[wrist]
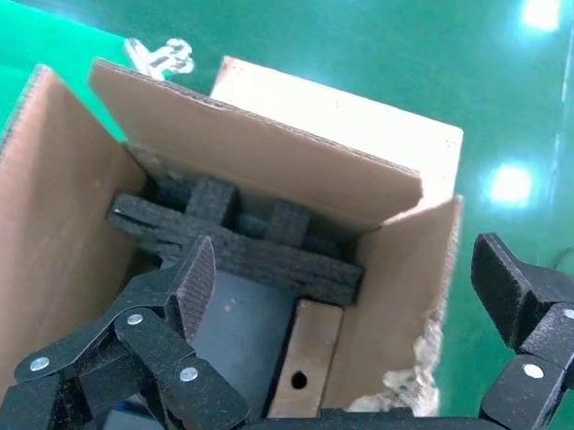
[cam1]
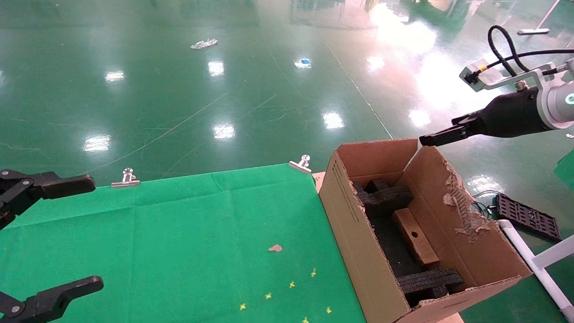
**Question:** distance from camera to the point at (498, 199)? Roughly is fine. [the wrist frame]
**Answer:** roughly 442 millimeters

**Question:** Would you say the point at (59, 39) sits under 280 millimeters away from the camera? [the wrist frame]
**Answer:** no

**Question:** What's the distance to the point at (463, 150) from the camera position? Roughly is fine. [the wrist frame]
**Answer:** roughly 447 millimeters

